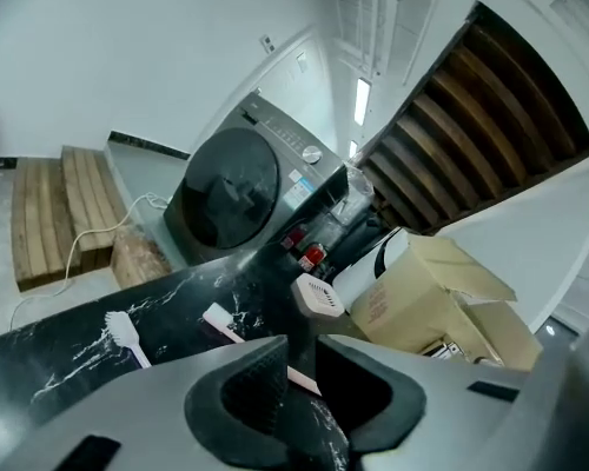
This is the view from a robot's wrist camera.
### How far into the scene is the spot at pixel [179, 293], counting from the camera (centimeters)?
roughly 15.4 centimeters

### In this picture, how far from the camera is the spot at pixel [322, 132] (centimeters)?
roughly 339.8 centimeters

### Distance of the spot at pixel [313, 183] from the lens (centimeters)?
roughly 61.7 centimeters

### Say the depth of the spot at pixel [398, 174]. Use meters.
roughly 1.873 meters

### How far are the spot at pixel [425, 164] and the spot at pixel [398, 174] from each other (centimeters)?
roughly 35.2 centimeters

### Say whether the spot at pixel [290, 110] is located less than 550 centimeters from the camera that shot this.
yes

